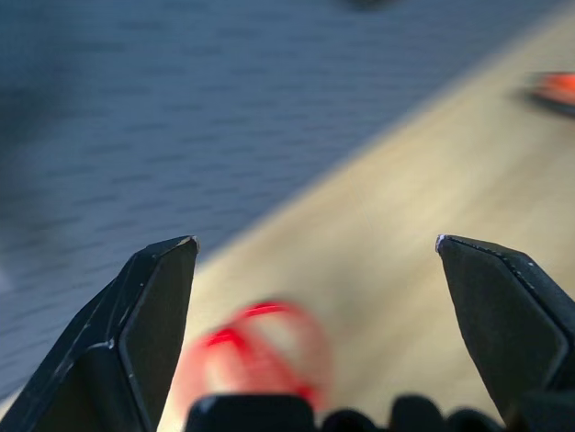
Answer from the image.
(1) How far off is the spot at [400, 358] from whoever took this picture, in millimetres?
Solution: Roughly 220 millimetres.
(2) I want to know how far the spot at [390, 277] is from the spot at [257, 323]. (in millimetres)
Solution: Roughly 100 millimetres.
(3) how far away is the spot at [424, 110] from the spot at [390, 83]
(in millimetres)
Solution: roughly 73 millimetres
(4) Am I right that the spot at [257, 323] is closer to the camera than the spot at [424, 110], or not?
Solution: yes
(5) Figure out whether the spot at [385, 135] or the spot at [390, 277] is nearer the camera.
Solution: The spot at [390, 277] is closer to the camera.
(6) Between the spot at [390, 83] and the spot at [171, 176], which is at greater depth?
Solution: The spot at [390, 83], I'd say.
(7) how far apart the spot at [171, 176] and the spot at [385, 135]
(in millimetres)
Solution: Straight line: 211 millimetres.
